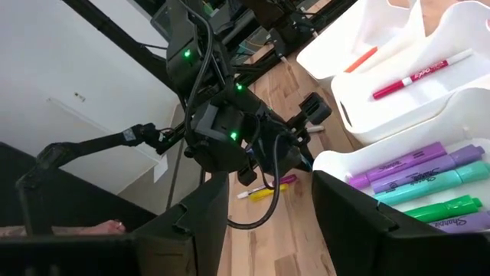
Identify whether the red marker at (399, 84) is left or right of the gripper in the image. right
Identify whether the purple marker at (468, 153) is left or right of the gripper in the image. right
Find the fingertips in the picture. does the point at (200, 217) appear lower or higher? lower
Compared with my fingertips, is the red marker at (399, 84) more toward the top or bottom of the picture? top
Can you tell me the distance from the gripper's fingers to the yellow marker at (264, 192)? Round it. 36 cm
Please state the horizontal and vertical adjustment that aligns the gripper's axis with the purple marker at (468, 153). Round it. right by 23 cm, down by 6 cm
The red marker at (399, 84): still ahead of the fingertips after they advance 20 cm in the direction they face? yes
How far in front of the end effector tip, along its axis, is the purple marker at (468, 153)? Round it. 15 cm
